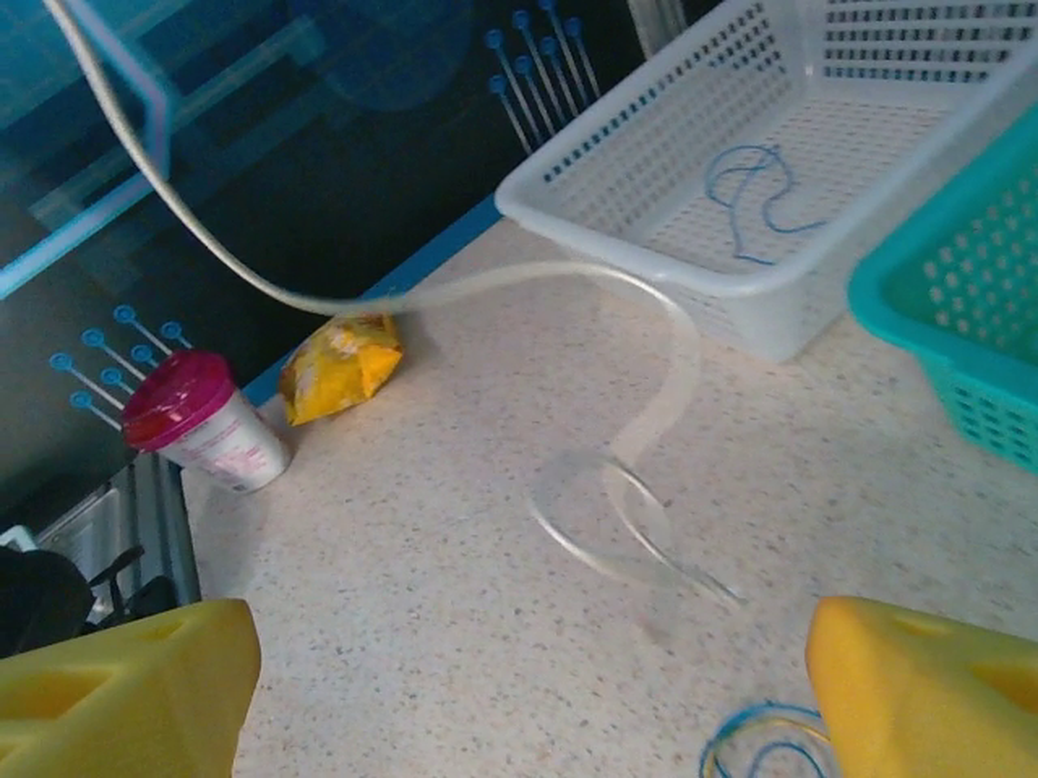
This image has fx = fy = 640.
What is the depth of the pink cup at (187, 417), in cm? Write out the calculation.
Physical span ~ 11.8 cm
Opposite edges: (154, 371), (240, 491)
Apparent span = sqrt((240 - 154)**2 + (491 - 371)**2) = 148 px
Depth = focal length * physical span / apparent span = 640 * 11.8 / 148 = 51.0 cm
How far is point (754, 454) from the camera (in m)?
0.358
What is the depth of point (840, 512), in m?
0.316
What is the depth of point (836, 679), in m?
0.087
